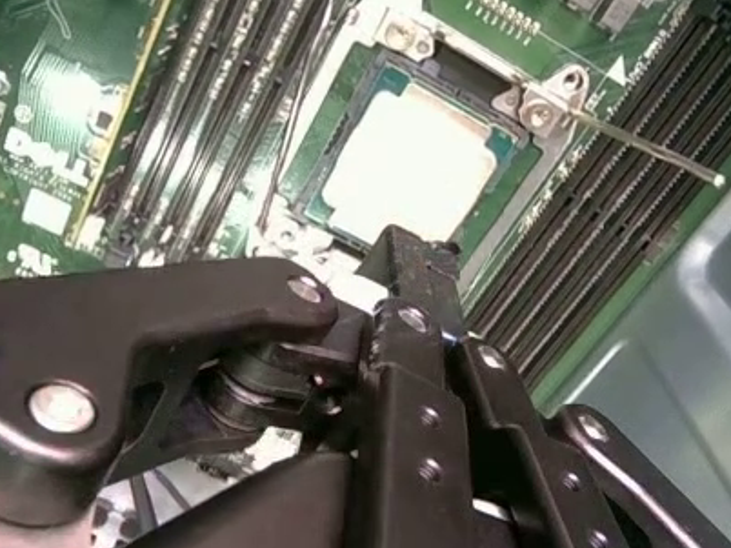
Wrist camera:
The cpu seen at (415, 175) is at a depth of 22 centimeters.
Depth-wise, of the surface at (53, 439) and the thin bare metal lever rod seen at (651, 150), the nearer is the surface at (53, 439).
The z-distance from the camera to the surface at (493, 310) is 24 centimeters.
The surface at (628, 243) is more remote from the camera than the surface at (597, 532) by 15 centimeters.
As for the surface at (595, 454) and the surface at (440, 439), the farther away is the surface at (595, 454).
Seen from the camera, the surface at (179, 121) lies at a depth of 21 centimeters.
